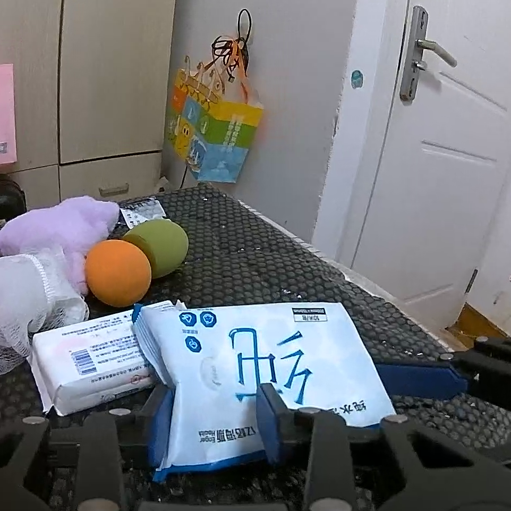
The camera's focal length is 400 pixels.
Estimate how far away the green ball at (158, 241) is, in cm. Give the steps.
True span ≈ 3.8 cm
Edges: (144, 222), (178, 266)
Span in pixels = √((178 - 144)² + (266 - 222)²) = 56 px
Distance from the camera = focal length × true span / span in pixels = 400 × 3.8 / 56 = 27.1 cm
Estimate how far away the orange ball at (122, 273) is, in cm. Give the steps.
True span ≈ 4.1 cm
Edges: (85, 273), (151, 273)
Span in pixels = 151 - 85 = 66 px
Distance from the camera = focal length × true span / span in pixels = 400 × 4.1 / 66 = 24.8 cm
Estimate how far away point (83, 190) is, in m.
1.11
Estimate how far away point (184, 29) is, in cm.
97.9
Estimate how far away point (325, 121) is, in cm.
67.4
